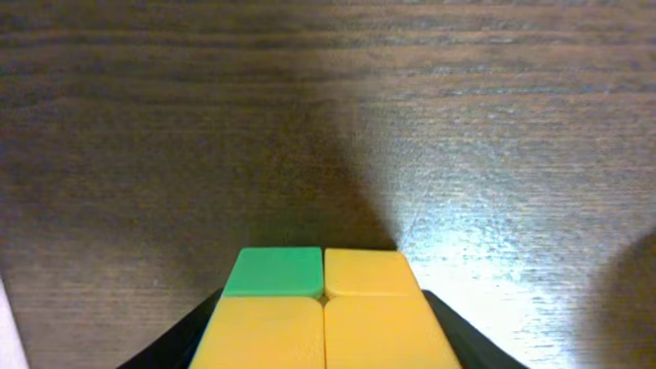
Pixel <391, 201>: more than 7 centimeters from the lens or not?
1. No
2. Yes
2
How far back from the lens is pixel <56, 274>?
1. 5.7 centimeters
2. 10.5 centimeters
2
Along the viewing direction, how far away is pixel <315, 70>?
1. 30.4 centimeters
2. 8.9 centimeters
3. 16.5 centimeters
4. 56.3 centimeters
2
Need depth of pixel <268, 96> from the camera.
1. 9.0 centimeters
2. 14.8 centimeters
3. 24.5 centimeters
1
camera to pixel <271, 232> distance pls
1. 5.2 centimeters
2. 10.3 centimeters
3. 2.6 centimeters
2
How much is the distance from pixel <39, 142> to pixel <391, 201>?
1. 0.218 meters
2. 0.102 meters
2
